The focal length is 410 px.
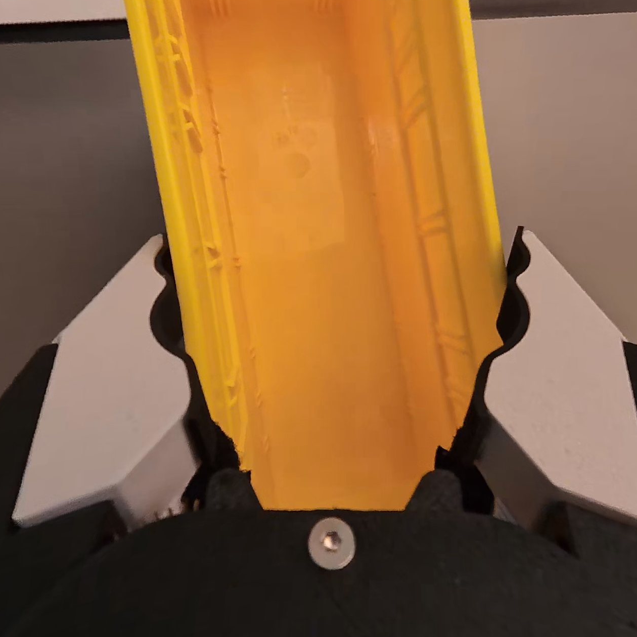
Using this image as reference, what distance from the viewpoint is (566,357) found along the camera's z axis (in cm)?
7.9

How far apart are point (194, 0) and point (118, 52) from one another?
134 millimetres

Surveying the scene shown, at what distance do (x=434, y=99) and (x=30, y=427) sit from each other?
0.496ft

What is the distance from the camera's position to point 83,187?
285mm

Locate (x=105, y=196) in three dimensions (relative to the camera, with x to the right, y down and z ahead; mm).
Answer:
(-150, -89, 288)

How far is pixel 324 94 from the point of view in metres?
0.202

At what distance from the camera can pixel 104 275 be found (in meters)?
0.292

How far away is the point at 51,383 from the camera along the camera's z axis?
0.269ft

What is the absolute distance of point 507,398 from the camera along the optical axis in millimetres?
73

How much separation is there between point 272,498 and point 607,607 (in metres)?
0.191

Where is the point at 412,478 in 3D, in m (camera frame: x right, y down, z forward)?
(0.052, 0.083, 0.233)

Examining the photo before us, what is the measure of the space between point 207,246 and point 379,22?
0.431 feet

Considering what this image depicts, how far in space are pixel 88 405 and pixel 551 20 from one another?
45.4cm

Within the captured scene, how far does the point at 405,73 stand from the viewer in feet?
0.514

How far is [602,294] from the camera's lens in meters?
0.348

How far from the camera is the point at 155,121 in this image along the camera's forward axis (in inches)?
4.44

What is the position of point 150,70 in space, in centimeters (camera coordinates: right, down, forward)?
(-4.9, -7.3, 11.2)
